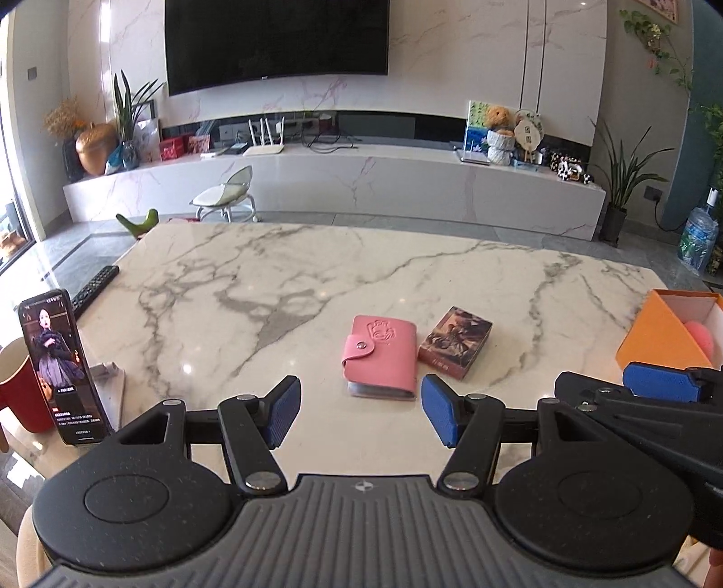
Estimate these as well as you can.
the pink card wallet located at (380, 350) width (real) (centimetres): 7.6
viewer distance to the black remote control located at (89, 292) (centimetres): 43.7
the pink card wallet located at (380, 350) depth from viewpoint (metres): 0.357
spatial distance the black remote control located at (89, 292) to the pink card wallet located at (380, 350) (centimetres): 49.8
